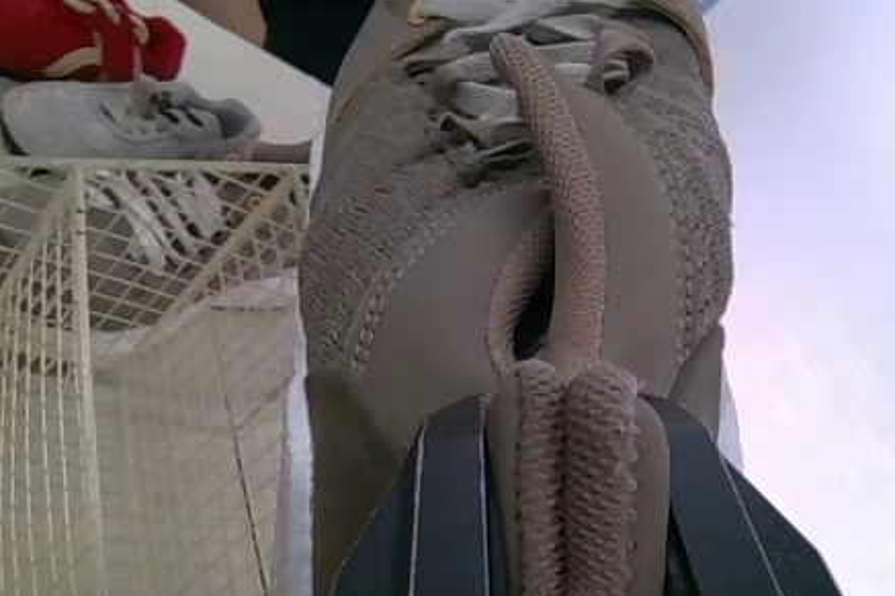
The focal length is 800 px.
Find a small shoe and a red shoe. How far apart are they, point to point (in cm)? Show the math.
Small shoe: at (142, 117), depth ~ 50.7 cm
Red shoe: at (5, 23), depth ~ 47.7 cm
Difference in the image plane ~ 8.5 cm
Depth difference = 50.7 - 47.7 = 3.0 cm
Total distance = sqrt(difference in the image plane**2 + depth difference**2) = sqrt(8.5**2 + 3.0**2) = 9.0 cm
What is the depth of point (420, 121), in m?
0.14
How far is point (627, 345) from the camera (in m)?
0.09
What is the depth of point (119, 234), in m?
0.42
